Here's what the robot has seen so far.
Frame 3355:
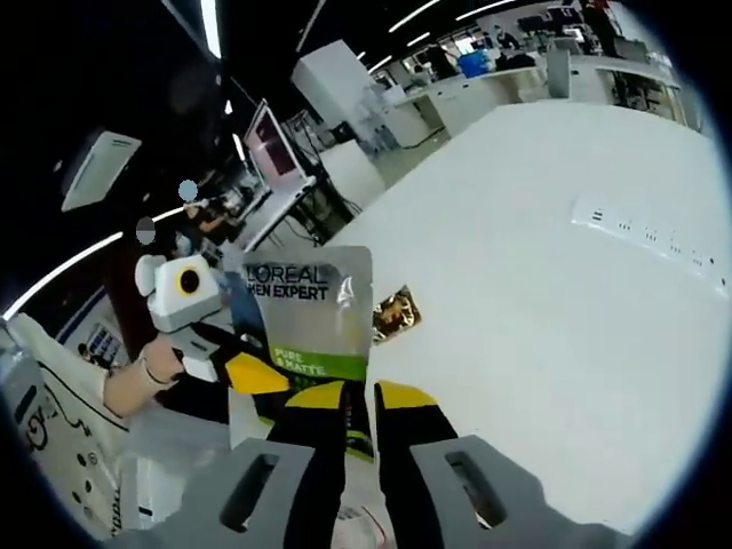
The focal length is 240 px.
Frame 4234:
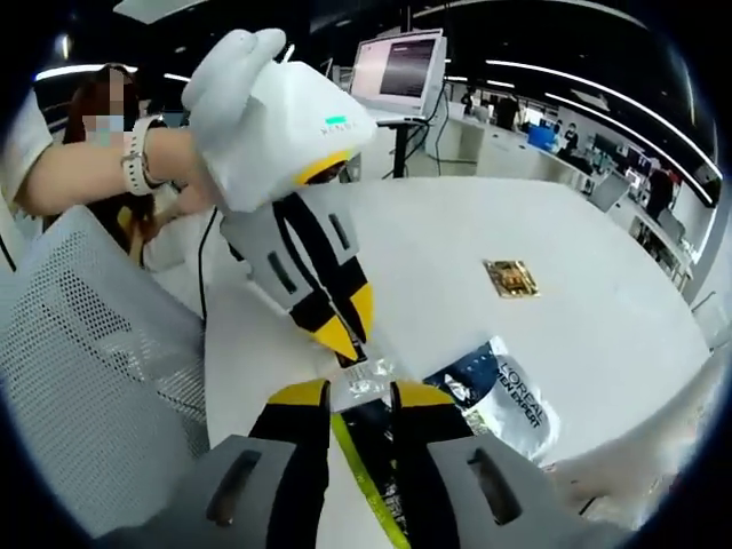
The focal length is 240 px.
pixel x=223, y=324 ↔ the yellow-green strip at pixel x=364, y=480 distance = 7.1 inches
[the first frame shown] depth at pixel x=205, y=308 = 8.2 inches
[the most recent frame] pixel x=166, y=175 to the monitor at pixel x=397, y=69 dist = 23.7 inches
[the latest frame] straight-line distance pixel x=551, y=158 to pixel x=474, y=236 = 96.6 inches
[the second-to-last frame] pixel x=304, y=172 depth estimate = 21.2 inches
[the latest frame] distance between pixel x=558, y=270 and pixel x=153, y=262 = 36.4 inches
